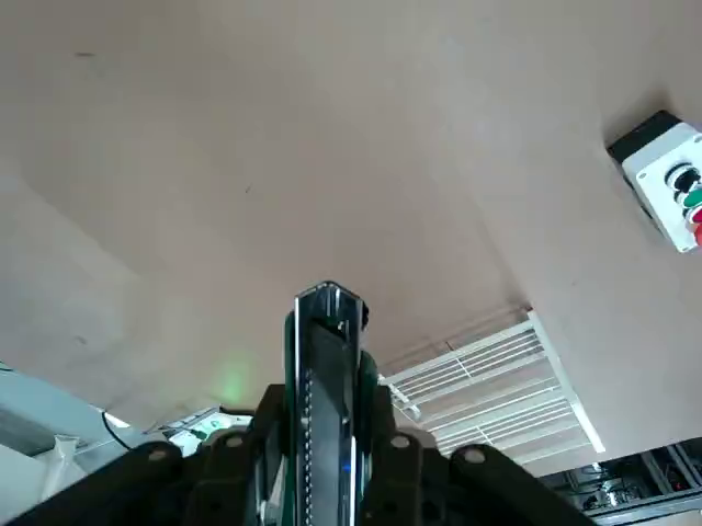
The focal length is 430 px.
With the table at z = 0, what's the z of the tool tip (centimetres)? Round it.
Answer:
37
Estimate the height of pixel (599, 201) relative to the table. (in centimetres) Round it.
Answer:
0
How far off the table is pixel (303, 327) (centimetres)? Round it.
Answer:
37
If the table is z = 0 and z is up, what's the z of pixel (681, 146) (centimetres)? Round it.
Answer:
6
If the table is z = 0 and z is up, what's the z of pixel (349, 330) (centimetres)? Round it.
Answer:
37
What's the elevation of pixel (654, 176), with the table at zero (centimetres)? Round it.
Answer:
6
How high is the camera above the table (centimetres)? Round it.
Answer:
46
